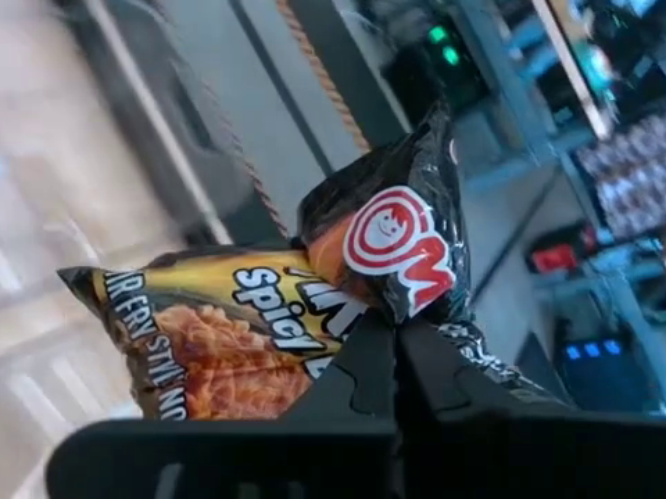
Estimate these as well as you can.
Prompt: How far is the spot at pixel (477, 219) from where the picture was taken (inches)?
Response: 115.6 in

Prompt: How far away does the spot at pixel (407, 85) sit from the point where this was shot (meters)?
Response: 2.633 m

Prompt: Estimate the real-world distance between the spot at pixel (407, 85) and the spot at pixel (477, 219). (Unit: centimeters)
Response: 97.9 cm

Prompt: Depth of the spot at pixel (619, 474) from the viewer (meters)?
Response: 0.035 m

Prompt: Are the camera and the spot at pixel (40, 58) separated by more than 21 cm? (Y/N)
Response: Y

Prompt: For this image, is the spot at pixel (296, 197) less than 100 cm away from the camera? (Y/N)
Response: N

